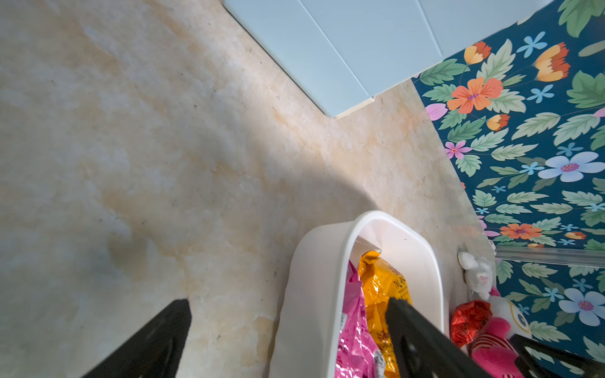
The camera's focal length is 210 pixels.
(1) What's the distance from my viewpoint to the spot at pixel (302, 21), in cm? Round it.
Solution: 15 centimetres.
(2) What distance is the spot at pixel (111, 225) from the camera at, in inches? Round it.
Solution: 4 inches.
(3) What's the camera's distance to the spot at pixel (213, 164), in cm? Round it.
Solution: 15 centimetres.
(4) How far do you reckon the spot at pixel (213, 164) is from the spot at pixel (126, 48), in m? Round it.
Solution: 0.08 metres.
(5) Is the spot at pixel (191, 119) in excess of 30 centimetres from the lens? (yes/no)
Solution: No.
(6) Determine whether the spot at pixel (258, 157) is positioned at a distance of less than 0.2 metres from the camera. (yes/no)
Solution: Yes.
